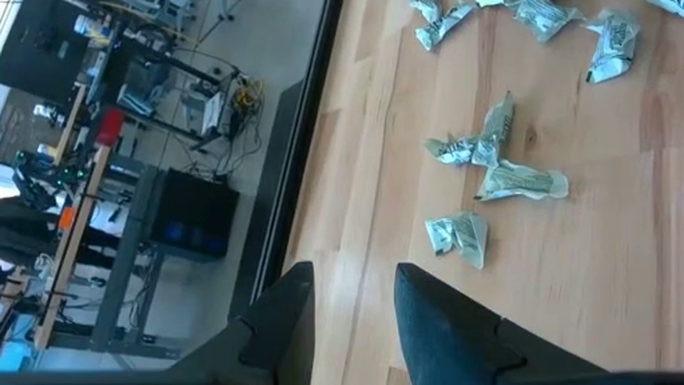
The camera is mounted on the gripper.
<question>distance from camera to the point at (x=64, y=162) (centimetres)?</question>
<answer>About 309.0 centimetres.</answer>
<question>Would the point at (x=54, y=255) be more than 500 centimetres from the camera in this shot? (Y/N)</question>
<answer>N.</answer>
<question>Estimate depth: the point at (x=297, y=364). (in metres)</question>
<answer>About 0.072 metres.</answer>
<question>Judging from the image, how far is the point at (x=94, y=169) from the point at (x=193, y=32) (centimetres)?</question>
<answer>About 191.9 centimetres.</answer>
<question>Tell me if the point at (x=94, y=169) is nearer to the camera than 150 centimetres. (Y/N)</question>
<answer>N.</answer>
